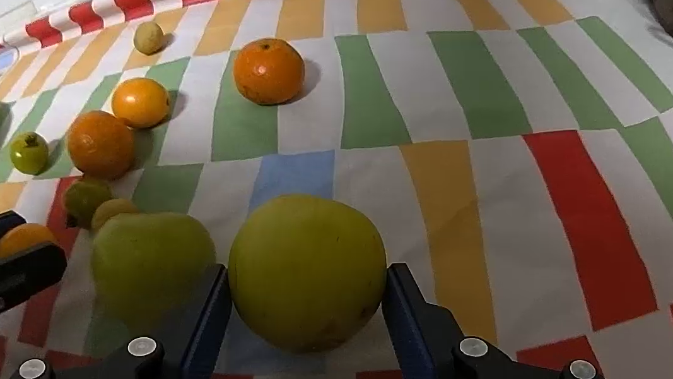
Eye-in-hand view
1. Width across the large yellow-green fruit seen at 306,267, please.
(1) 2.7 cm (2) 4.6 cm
(2) 4.6 cm
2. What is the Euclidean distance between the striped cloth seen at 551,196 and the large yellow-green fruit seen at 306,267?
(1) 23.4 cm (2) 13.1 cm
(2) 13.1 cm
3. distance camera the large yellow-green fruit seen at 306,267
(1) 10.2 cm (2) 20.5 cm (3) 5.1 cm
(1) 10.2 cm
